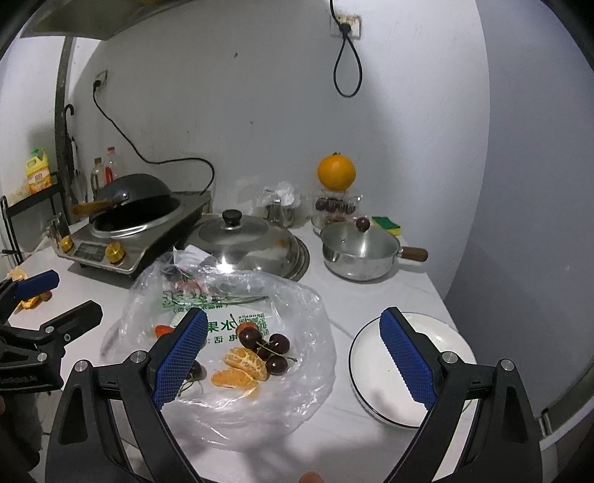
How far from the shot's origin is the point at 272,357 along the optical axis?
0.257 metres

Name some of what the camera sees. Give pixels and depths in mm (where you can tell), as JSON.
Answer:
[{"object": "small steel pot", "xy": [359, 253]}, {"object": "whole orange", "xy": [336, 173], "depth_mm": 516}, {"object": "white plate", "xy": [372, 373], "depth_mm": 242}, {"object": "domed lid", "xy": [240, 242], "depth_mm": 435}, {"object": "cooker", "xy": [124, 238], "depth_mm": 390}]

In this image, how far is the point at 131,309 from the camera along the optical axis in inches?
10.27

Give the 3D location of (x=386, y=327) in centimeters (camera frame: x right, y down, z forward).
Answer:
(4.5, 4.3, 10.5)

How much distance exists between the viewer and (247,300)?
1.218 feet

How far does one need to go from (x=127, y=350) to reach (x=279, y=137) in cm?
64.0

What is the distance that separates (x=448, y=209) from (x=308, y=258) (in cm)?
54.0

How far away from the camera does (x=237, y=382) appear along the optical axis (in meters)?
0.225

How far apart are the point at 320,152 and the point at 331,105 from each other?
0.147m

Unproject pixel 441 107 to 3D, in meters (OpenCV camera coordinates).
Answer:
(0.450, -0.417, 0.526)

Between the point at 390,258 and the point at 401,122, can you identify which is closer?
the point at 390,258

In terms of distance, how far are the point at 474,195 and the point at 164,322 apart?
939mm

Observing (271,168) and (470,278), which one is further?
(271,168)

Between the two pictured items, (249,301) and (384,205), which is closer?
(249,301)

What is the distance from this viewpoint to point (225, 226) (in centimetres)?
46.7

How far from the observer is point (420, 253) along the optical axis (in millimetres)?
429

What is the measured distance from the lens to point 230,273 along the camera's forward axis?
13.56 inches

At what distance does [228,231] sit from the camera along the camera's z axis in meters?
0.461
